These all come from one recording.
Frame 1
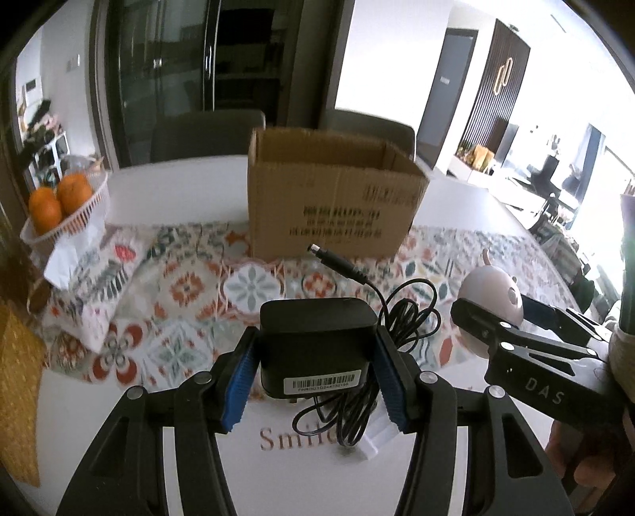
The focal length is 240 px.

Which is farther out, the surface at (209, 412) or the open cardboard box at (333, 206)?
open cardboard box at (333, 206)
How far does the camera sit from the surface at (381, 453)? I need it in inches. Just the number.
8.0
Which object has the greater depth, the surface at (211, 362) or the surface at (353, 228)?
surface at (353, 228)
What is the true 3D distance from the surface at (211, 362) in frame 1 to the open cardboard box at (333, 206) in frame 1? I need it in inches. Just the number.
9.5
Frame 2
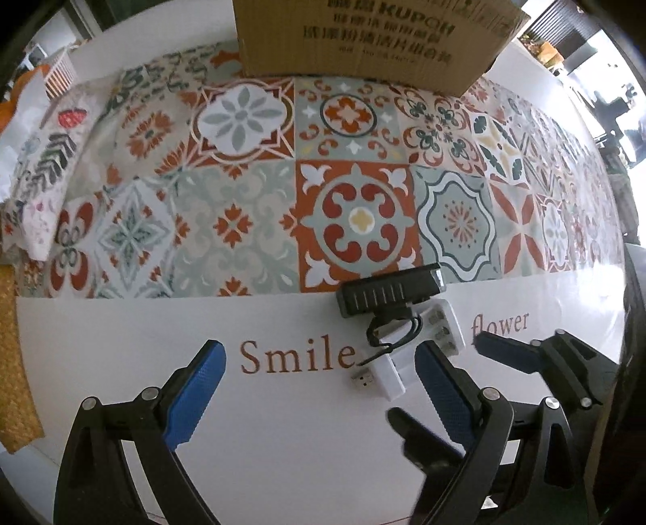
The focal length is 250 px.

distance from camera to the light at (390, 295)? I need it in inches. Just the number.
5.8
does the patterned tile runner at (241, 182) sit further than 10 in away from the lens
no
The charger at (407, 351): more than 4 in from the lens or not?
yes
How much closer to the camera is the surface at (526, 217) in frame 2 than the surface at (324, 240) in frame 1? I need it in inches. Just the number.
5.7
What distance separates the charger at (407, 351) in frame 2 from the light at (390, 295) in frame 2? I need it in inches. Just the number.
2.1
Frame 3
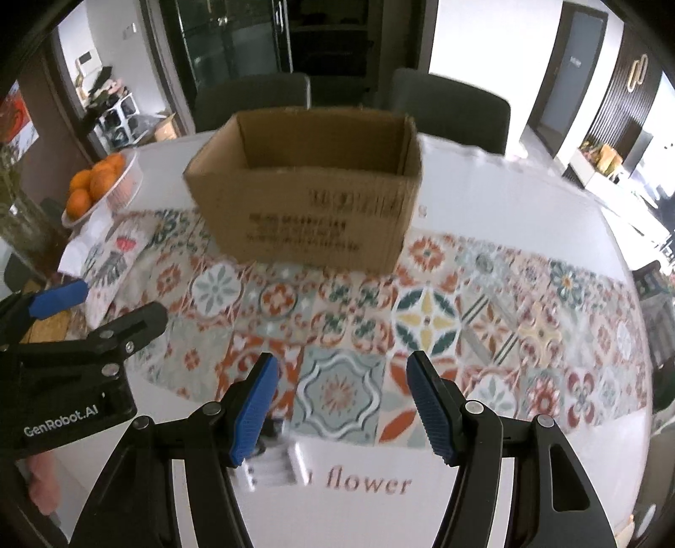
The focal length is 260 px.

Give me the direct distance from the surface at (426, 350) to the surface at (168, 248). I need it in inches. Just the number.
16.6
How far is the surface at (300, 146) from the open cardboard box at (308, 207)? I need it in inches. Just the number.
6.1
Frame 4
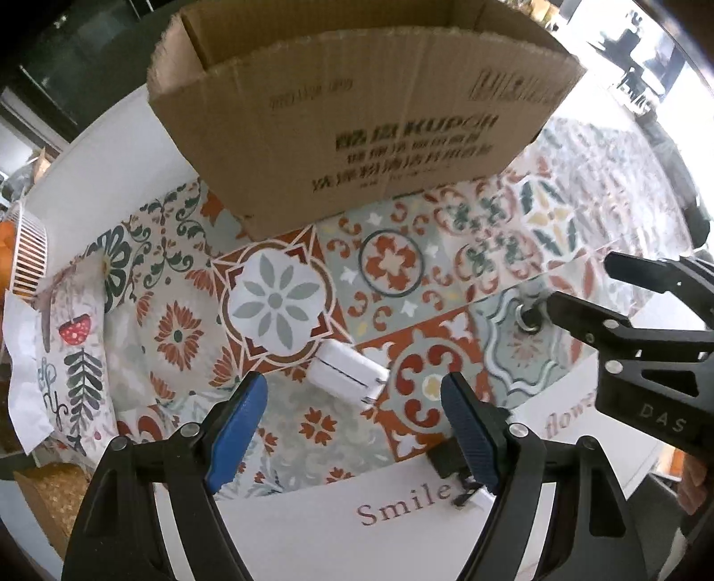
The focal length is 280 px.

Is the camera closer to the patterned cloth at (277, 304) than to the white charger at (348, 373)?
no
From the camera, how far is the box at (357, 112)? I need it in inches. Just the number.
4.0
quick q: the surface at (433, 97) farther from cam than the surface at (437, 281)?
no
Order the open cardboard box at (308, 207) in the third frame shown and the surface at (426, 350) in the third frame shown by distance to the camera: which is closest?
open cardboard box at (308, 207) in the third frame shown
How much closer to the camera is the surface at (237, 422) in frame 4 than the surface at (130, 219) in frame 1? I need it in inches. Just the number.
11.7
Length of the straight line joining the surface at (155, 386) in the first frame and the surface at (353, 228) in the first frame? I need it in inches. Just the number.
12.9
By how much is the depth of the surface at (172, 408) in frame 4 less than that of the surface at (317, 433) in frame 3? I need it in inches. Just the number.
2.3
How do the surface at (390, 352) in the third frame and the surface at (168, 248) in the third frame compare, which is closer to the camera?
surface at (390, 352) in the third frame
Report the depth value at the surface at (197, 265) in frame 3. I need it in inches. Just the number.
13.5
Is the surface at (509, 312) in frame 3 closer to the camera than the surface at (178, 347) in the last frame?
no
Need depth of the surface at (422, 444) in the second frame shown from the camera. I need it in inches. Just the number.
3.6
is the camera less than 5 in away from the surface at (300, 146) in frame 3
no
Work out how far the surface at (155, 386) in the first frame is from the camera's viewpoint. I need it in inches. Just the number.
8.4
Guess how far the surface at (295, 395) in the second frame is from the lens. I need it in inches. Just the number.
6.5
